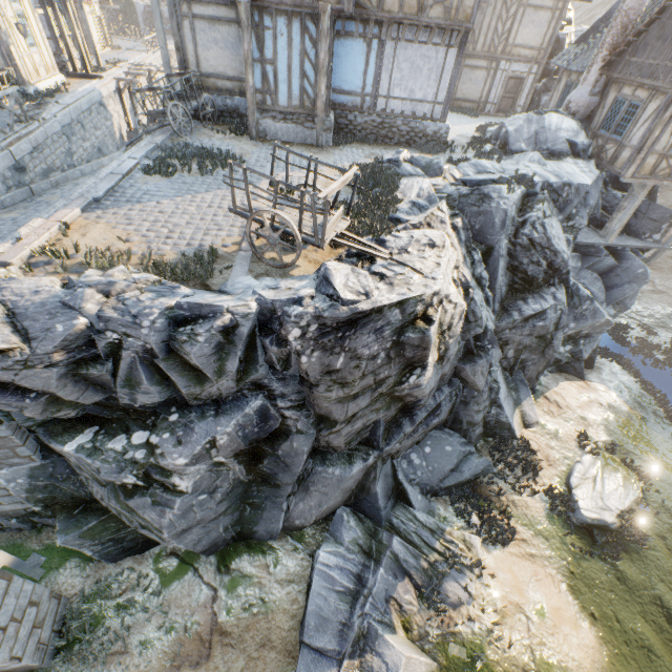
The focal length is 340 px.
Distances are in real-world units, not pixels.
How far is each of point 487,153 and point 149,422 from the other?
15554mm

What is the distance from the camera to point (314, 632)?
7.90 meters

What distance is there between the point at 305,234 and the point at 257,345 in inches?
91.1

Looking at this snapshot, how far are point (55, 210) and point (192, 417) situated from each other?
234 inches

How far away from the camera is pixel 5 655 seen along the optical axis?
5680 mm

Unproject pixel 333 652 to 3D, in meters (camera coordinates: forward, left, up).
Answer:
(7.77, 0.06, -7.32)

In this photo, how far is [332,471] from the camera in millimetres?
8148

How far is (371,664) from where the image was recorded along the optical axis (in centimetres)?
770

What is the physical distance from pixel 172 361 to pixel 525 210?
40.3 feet

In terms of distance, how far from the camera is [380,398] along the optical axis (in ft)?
25.3

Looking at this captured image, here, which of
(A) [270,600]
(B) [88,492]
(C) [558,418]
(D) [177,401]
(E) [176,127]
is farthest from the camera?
(C) [558,418]

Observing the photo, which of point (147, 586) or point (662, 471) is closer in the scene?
point (147, 586)

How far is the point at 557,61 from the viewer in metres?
18.8

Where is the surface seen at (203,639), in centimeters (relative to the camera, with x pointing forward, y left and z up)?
(737, 291, -667)

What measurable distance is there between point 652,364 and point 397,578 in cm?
2150

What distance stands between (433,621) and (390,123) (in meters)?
17.3

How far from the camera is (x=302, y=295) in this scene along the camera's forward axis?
5.75m

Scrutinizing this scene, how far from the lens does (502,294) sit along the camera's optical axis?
39.1ft

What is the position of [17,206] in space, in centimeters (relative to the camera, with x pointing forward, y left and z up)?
(1016, 963, 392)

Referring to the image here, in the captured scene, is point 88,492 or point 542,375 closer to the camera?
point 88,492

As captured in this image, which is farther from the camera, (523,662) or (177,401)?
(523,662)

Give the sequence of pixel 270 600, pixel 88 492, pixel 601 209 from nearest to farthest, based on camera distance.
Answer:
pixel 88 492
pixel 270 600
pixel 601 209

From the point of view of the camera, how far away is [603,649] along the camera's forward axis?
30.0 feet
